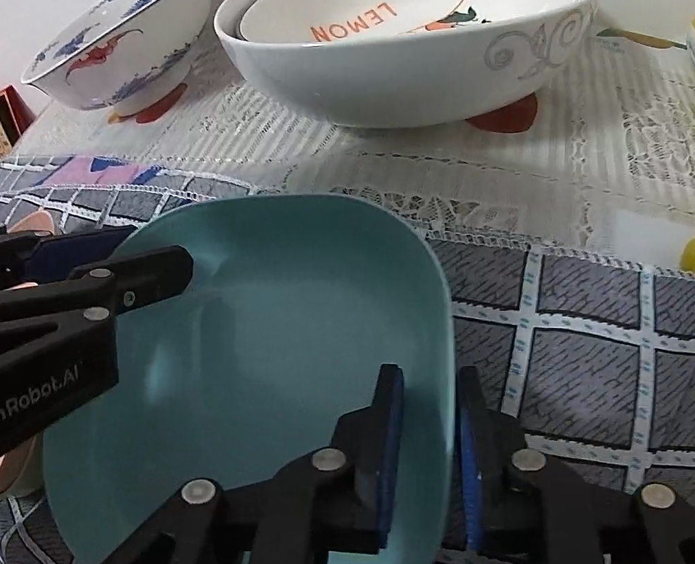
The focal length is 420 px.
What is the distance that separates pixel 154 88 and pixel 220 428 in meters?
0.261

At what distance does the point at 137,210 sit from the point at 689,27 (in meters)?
0.380

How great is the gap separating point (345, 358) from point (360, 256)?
0.110 feet

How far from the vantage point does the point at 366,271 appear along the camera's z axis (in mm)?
139

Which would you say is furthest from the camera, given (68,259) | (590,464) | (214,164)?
(214,164)

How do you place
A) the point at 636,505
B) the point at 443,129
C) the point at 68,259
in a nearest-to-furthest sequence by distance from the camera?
the point at 636,505 < the point at 68,259 < the point at 443,129

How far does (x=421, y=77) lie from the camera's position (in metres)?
0.134

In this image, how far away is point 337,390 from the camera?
0.427 ft

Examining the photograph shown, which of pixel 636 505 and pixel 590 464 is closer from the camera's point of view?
pixel 636 505

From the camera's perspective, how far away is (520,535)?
60 millimetres

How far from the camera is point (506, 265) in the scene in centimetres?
13.7

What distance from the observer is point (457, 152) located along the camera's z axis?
6.93 inches

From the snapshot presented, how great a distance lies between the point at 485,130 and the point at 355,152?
6.2 cm

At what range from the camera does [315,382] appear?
13.4cm

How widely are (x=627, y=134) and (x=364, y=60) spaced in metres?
0.135

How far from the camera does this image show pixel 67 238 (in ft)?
0.452

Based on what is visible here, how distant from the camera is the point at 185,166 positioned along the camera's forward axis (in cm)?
22.3

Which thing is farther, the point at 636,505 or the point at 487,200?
the point at 487,200

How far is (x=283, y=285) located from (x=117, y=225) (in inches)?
4.33

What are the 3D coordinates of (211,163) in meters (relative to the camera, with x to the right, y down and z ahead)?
(-0.076, -0.063, 0.218)

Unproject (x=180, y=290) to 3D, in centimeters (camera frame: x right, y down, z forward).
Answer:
(-6.6, 0.4, 15.7)

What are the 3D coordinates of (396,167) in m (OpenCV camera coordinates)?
(0.020, -0.048, 0.174)

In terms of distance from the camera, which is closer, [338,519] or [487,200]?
[338,519]
